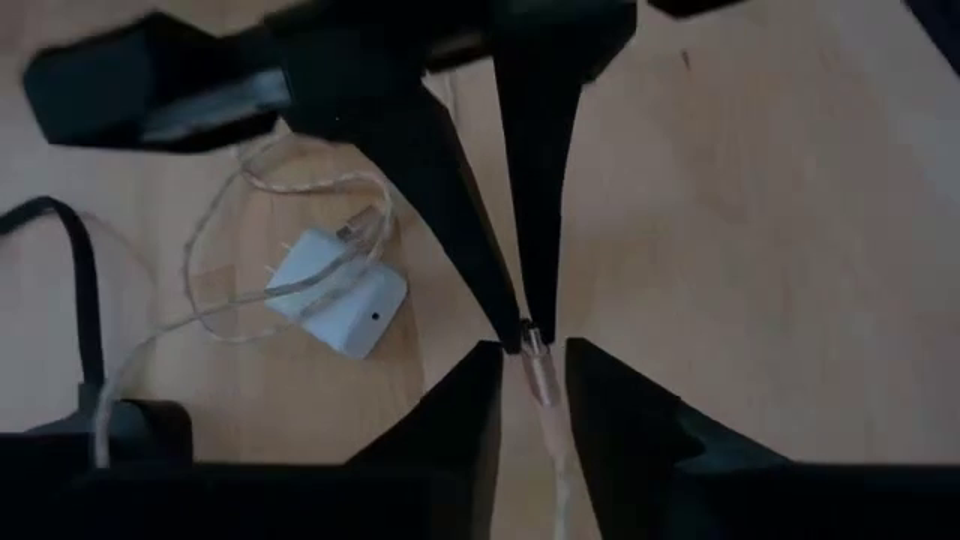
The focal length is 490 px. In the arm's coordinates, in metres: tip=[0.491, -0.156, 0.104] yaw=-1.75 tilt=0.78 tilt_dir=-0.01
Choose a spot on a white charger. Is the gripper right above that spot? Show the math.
White charger: pixel (348, 324)
Spot straight below the gripper: (550, 417)
Error right in the image ≈ -0.075 m
Error up in the image ≈ 0.033 m
Image right, in the arm's axes = (cos(yaw), sin(yaw)) = (cos(-1.75), sin(-1.75)) = (-0.178, -0.984)
Image up, in the arm's axes = (-sin(yaw), cos(yaw)) = (0.984, -0.178)
Move = error right × image right + error up × image up = -0.075 × (-0.178, -0.984) + 0.033 × (0.984, -0.178) = (0.046, 0.068) m
Target = tip + move = (0.491, -0.156) + (0.046, 0.068) = (0.537, -0.088) m
Distance to move = √(0.046² + 0.068²) = 0.082 m
Lined up (within 0.02 m)? 0.082 ≥ 0.02, so no
